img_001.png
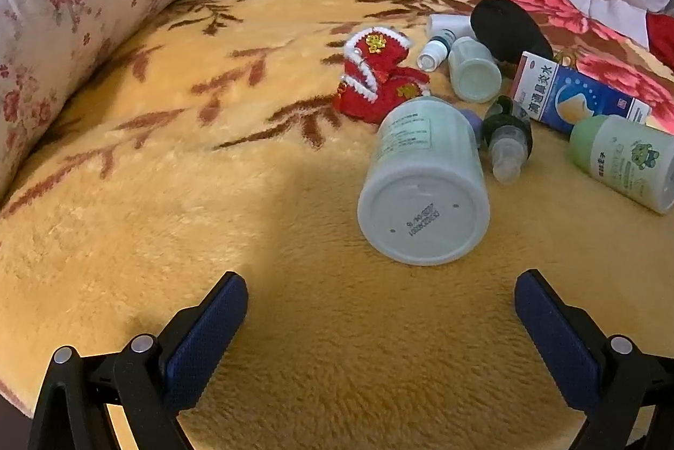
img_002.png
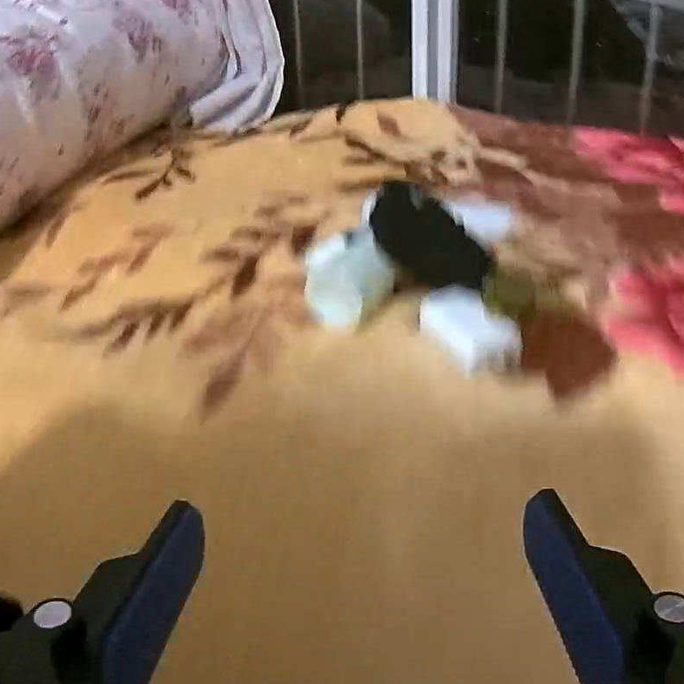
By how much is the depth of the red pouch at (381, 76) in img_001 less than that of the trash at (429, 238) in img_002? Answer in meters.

0.102

